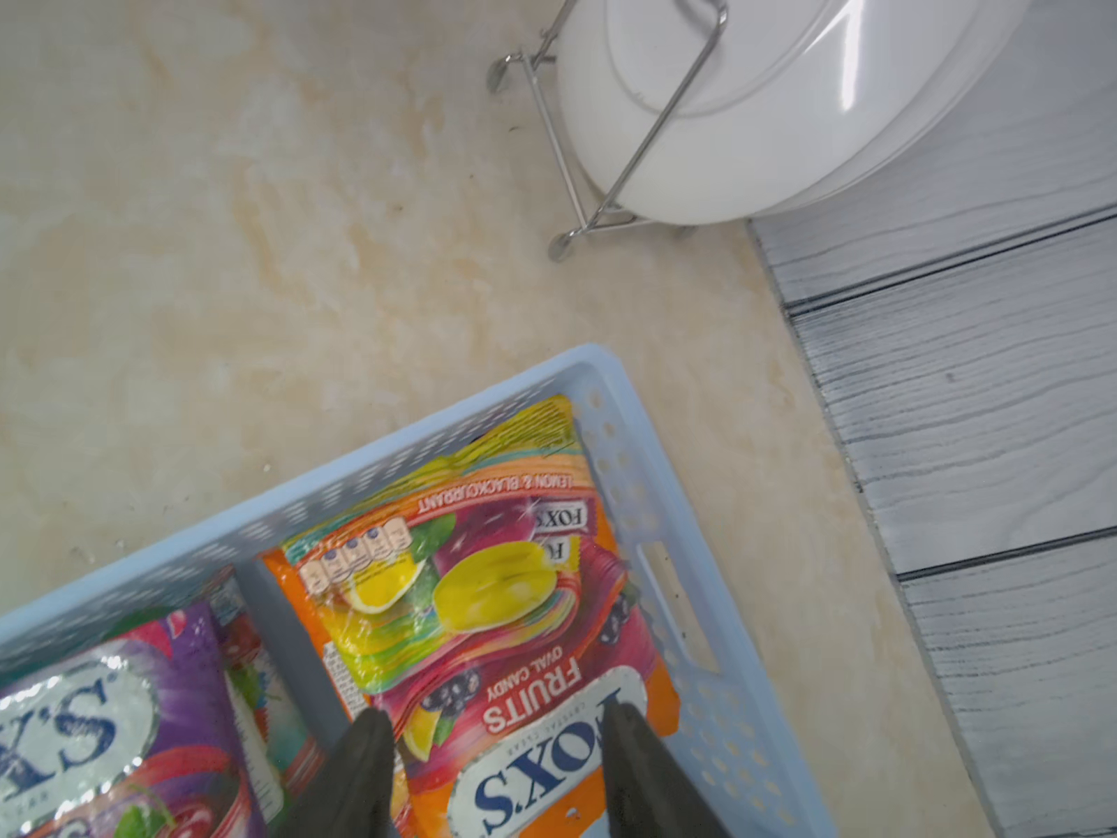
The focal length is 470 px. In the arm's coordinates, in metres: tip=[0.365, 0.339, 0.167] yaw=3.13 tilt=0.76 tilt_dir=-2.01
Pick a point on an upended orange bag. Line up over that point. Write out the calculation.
Upended orange bag: pixel (464, 595)
Where the gripper would land: (416, 640)
Error right in the picture ≈ 0.017 m
Error up in the picture ≈ 0.015 m
Picture right, in the arm's axes = (cos(yaw), sin(yaw)) = (cos(3.13), sin(3.13)) = (-1.000, 0.012)
Picture up, in the arm's axes = (-sin(yaw), cos(yaw)) = (-0.012, -1.000)
Move = error right * picture right + error up * picture up = 0.017 * (-1.000, 0.012) + 0.015 * (-0.012, -1.000) = (-0.017, -0.015) m
Goal = tip + move = (0.365, 0.339) + (-0.017, -0.015) = (0.348, 0.324) m
Distance to move = sqrt((-0.017)^2 + (-0.015)^2) = 0.023 m
Lined up before the move (within 0.02 m)? 0.023 >= 0.02, so no
